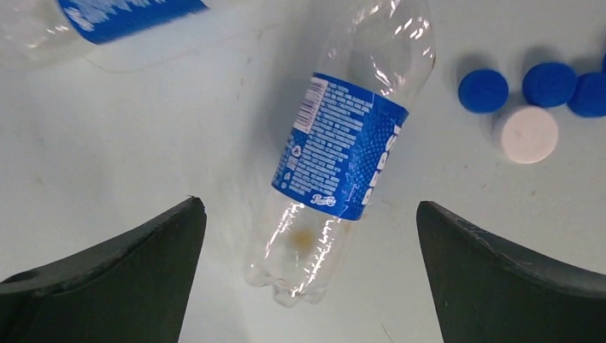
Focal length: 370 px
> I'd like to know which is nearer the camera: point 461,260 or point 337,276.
Looks like point 461,260.
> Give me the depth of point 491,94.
That's 0.239 m.
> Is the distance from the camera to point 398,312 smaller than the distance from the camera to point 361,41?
no
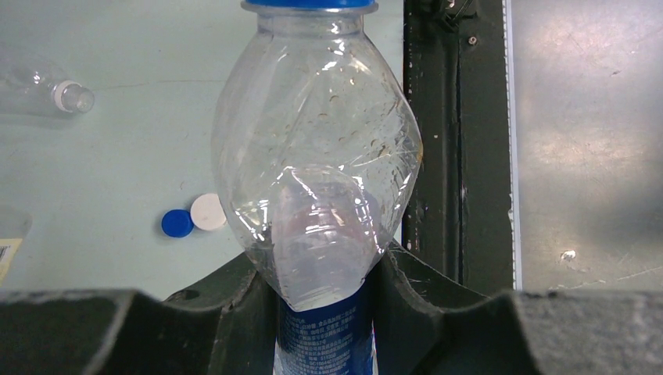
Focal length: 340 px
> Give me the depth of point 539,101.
That's 0.401 m.
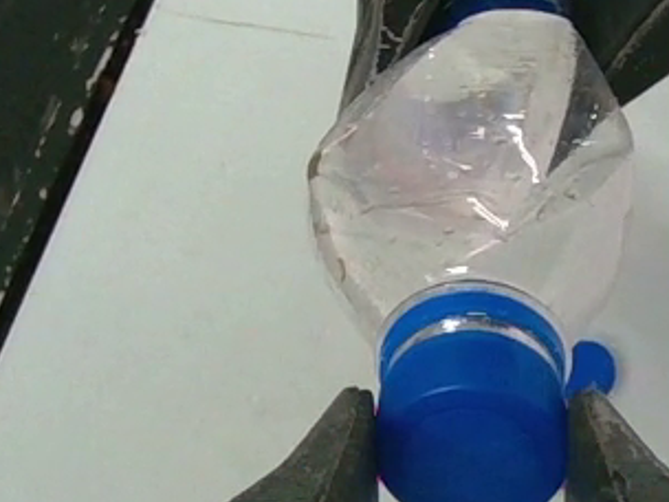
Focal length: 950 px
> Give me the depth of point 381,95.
That's 0.178 m.
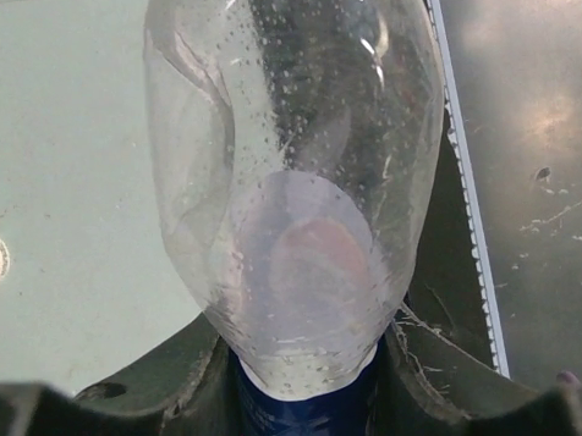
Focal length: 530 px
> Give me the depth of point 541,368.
That's 0.402 m.
